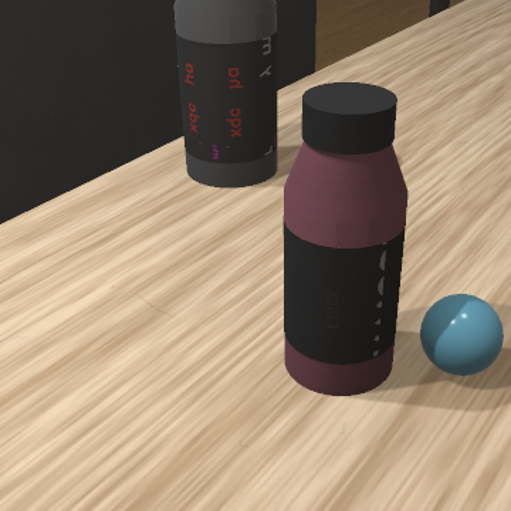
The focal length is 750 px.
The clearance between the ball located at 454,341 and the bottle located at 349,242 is 0.9 cm.
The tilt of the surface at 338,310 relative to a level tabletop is 90 deg.
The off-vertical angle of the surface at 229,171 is 0 deg.
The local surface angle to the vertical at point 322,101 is 90 deg.
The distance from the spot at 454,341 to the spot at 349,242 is 5.9 cm.
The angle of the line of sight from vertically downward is 59 deg.
